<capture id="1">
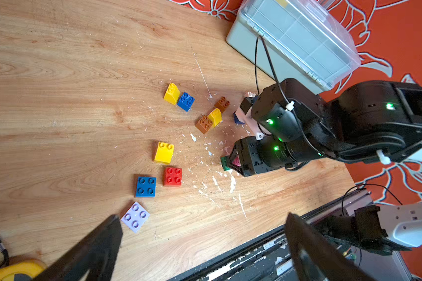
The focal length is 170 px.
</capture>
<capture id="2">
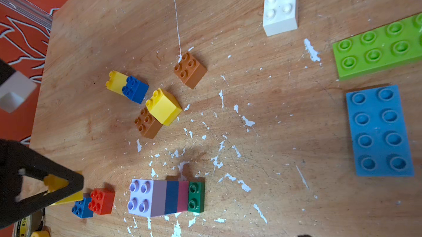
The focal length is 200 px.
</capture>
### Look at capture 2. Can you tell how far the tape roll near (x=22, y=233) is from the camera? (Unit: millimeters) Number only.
465

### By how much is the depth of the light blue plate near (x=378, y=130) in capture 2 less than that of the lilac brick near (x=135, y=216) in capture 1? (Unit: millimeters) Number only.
118

